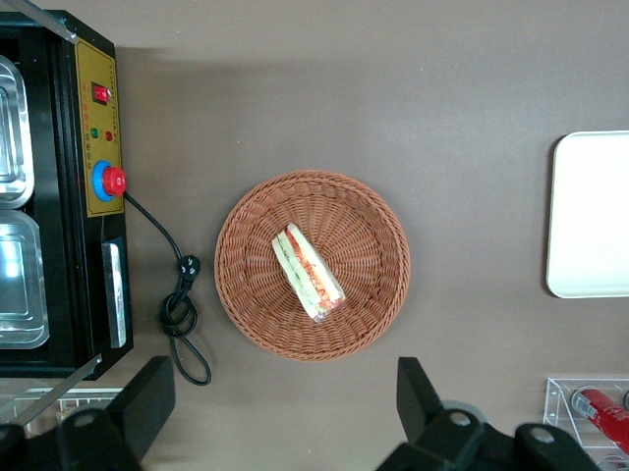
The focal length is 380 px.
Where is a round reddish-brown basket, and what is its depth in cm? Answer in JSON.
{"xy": [378, 231], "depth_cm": 58.8}
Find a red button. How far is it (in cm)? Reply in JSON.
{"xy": [115, 181], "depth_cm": 54.3}
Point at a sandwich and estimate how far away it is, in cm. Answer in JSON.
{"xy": [308, 274], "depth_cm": 52.6}
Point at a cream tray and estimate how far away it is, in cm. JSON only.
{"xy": [595, 216], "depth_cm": 60.5}
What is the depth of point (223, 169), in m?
0.606
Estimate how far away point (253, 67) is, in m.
0.582
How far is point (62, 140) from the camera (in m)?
0.479
